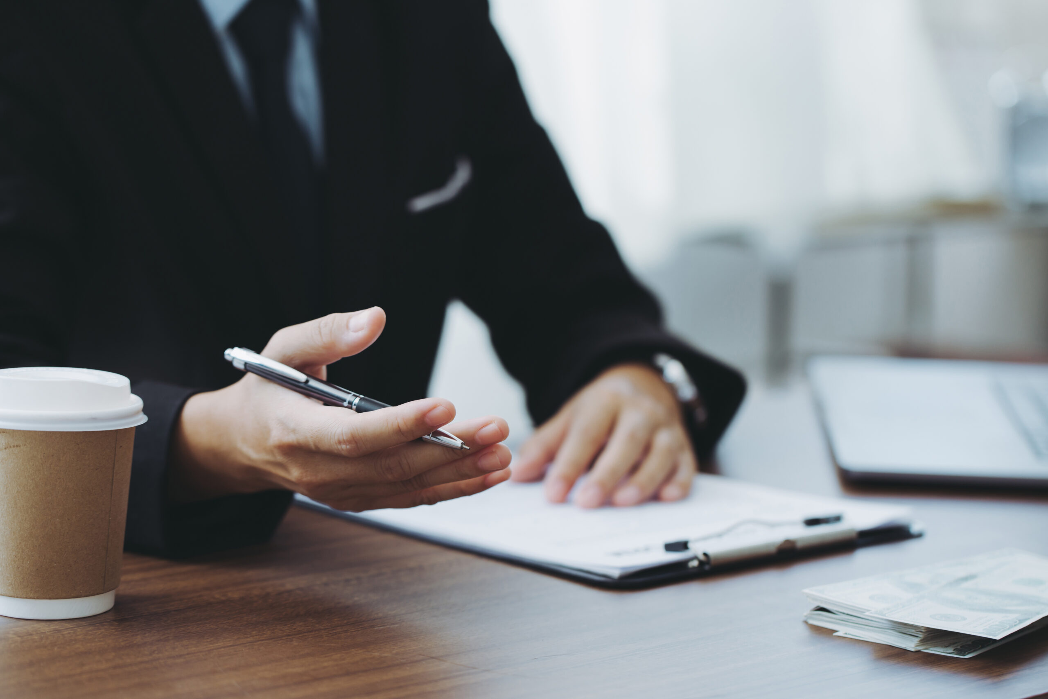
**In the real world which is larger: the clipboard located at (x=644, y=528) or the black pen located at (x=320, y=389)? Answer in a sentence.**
I'd go with the clipboard.

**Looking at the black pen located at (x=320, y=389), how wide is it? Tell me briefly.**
About 9 mm.

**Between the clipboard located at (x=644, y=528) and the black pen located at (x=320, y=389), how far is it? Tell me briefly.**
Approximately 203 mm.

